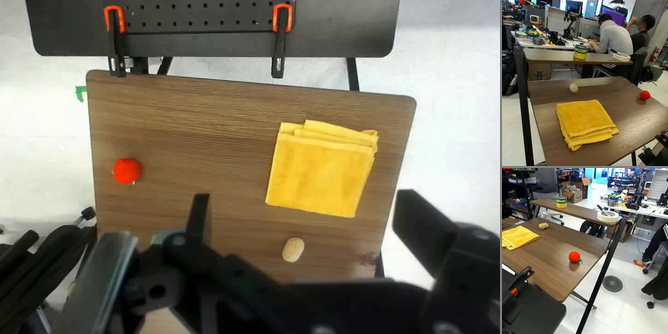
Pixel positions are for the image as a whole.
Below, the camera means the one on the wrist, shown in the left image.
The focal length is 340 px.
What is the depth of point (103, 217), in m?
0.775
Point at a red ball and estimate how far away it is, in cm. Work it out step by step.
Pixel: (127, 172)
Edge pixels: (127, 158), (127, 184)
Apparent span = 184 - 158 = 26 px
Real span ≈ 5.2 cm
Depth = focal length * real span / apparent span = 340 * 5.2 / 26 = 68.0 cm
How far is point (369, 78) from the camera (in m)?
1.288
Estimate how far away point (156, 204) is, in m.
0.749
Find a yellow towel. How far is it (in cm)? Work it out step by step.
Pixel: (320, 173)
Edge pixels: (272, 159), (368, 176)
Apparent span = sqrt((368 - 272)^2 + (176 - 159)^2) = 97 px
Real span ≈ 19.1 cm
Depth = focal length * real span / apparent span = 340 * 19.1 / 97 = 66.9 cm
